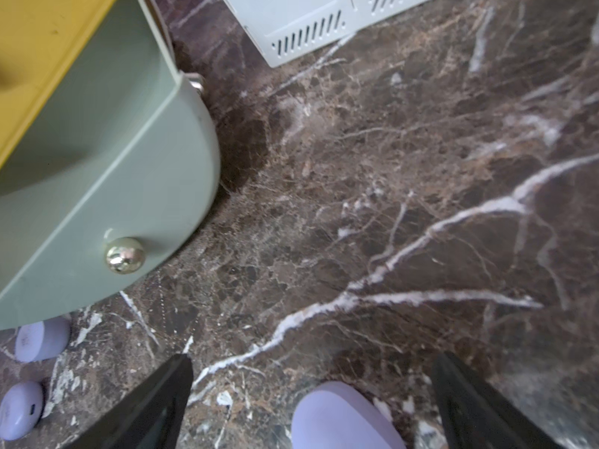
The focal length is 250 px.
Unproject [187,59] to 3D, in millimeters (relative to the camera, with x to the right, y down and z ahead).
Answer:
(-133, -182, 303)

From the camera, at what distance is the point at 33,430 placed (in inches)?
10.82

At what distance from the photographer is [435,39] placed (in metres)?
0.17

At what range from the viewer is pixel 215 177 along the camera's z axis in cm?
17.3

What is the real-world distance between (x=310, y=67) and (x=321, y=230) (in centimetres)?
13.2

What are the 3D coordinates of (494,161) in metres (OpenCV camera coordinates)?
(0.107, -0.032, 0.134)

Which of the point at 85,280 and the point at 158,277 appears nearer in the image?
the point at 85,280

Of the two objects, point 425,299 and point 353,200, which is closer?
point 425,299

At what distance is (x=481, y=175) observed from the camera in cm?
13.5

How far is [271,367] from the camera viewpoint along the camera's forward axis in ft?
0.55

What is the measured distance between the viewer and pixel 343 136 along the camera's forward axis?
0.592 ft

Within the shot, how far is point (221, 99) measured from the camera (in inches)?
10.04

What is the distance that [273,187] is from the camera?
0.20 metres

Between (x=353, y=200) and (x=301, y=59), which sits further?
(x=301, y=59)

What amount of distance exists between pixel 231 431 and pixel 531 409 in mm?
169

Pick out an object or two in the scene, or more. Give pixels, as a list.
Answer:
- drawer (80, 162)

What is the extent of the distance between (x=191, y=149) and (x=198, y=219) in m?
0.06

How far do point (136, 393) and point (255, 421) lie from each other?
0.379 ft
